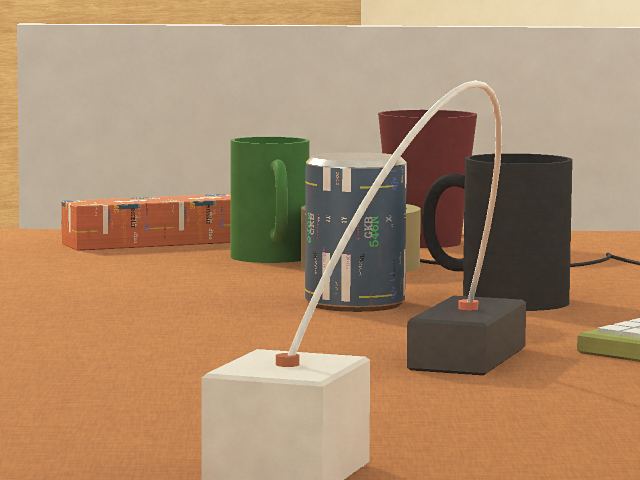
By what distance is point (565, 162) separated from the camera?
170.6 centimetres

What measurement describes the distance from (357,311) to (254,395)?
55.0 cm

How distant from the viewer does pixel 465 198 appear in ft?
5.668

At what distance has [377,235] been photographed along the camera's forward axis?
1.688m

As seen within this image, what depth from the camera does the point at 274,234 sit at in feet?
6.274

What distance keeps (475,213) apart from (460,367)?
0.888 ft

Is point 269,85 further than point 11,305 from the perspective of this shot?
Yes

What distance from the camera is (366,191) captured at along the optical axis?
168.1 centimetres

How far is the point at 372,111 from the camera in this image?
2.430 metres

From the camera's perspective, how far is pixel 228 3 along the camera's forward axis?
595.1 cm

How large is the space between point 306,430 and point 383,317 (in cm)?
53.4

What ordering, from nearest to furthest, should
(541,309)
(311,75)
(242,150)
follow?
(541,309)
(242,150)
(311,75)

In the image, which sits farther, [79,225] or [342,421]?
[79,225]

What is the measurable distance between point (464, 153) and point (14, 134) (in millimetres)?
3706

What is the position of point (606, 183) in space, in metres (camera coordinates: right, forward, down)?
(0.300, 2.444, -0.059)

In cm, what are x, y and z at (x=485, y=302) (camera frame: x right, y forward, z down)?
(10.9, 153.3, 4.1)

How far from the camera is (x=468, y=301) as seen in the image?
1.501 metres
